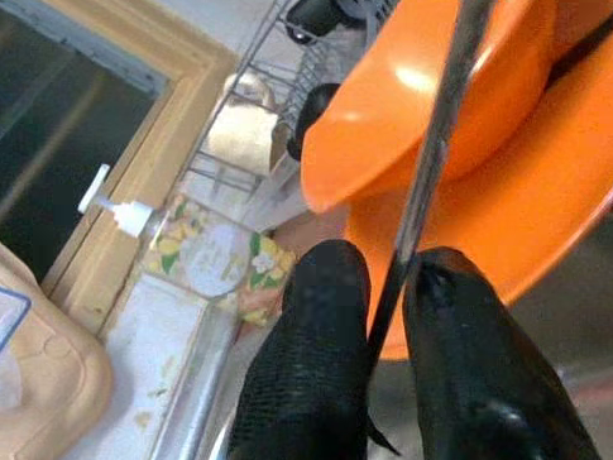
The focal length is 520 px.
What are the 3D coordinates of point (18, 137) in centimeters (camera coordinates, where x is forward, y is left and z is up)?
(62.8, 34.1, 11.0)

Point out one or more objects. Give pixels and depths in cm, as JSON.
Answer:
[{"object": "thin dark stick", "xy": [450, 87], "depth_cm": 7.2}]

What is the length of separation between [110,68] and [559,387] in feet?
2.50

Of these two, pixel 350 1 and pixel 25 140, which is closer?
pixel 350 1

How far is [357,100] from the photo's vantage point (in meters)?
0.34

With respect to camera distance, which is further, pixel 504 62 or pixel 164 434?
pixel 164 434

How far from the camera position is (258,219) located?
57.1 cm

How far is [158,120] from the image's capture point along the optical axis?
2.244 feet

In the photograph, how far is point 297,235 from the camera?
49.9cm

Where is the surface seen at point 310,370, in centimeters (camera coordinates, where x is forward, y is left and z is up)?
(6.2, -0.1, -1.7)

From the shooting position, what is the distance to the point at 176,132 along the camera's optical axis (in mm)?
652

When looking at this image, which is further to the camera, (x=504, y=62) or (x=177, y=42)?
(x=177, y=42)

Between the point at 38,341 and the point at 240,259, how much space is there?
7.40 inches

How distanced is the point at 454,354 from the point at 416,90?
277 millimetres

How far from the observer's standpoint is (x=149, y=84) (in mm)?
739

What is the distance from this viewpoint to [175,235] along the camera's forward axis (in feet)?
1.43

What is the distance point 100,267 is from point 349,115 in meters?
0.33

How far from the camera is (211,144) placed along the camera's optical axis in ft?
1.82
